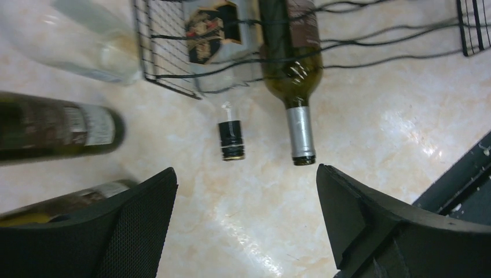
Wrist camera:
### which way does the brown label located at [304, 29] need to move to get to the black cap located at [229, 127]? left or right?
left

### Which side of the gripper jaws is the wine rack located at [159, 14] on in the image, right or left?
left

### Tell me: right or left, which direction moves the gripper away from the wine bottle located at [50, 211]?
right

